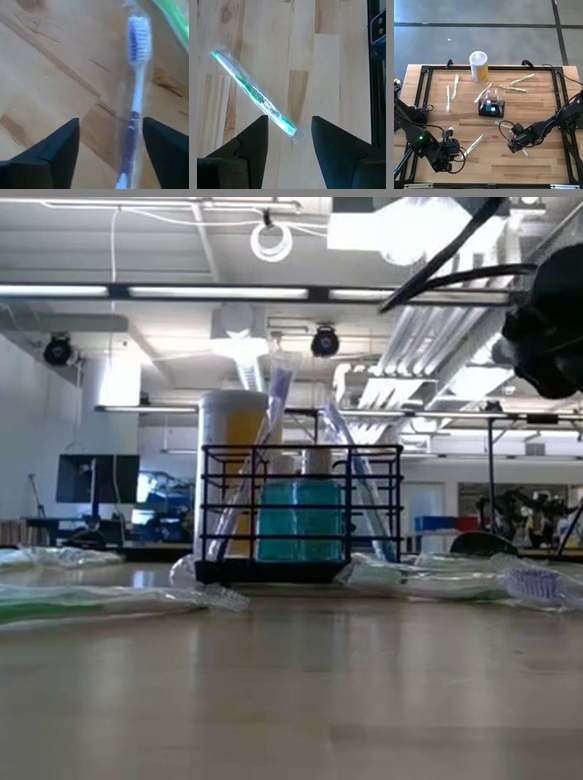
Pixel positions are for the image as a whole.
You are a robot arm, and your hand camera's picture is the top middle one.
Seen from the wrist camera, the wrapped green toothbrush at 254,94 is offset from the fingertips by 1.6 in to the left.
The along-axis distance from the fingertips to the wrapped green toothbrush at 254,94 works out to 5.9 in.
